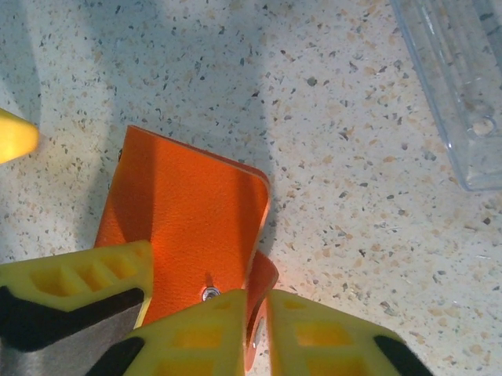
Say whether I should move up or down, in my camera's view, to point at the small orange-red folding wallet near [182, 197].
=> up
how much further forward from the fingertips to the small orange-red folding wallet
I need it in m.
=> 0.036
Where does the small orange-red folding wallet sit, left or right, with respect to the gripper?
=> left
